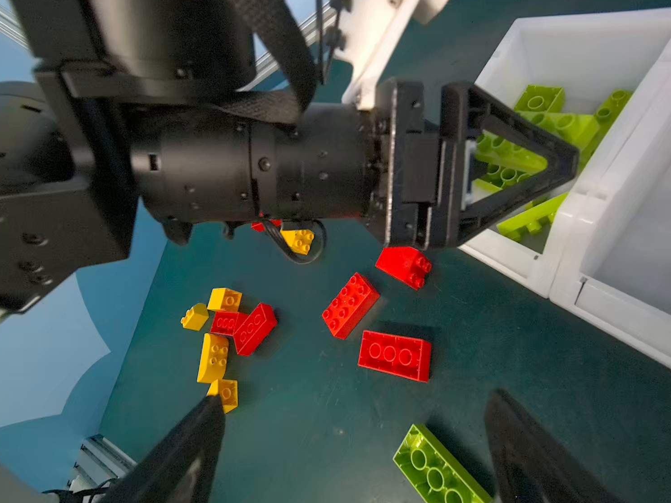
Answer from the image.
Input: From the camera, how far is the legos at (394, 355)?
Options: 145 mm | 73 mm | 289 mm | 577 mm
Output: 289 mm
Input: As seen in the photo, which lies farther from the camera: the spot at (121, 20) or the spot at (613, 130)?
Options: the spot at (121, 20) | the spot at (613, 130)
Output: the spot at (613, 130)
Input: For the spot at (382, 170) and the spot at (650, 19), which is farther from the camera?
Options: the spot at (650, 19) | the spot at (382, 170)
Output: the spot at (650, 19)
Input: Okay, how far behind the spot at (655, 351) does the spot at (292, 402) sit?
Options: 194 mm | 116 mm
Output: 194 mm
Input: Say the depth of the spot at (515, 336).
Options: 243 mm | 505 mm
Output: 243 mm
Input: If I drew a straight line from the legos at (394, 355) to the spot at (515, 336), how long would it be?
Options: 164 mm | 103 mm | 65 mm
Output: 103 mm
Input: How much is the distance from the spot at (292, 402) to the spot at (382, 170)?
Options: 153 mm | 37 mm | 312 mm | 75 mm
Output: 312 mm
